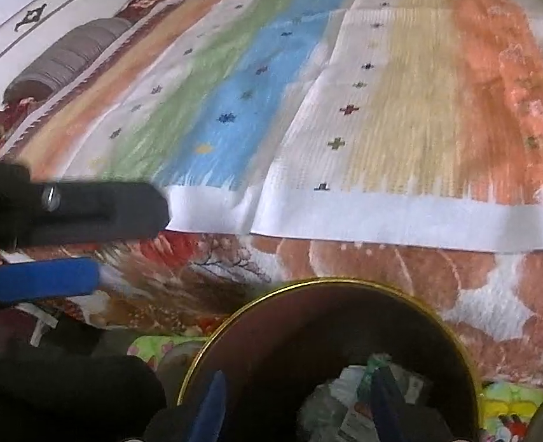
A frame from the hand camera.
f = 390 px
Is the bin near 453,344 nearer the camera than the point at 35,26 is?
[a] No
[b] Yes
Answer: [b]
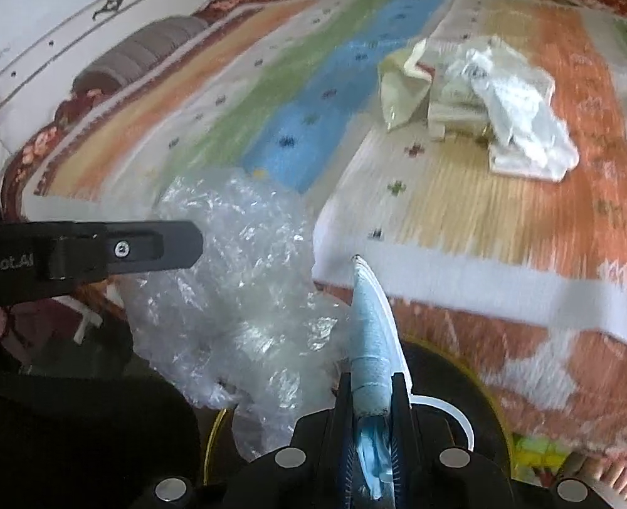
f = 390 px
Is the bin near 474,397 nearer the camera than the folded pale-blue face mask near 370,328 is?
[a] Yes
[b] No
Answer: [b]
